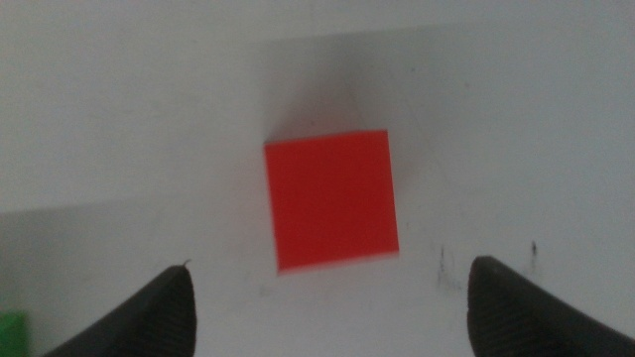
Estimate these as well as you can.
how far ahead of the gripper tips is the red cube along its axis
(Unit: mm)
63 mm.
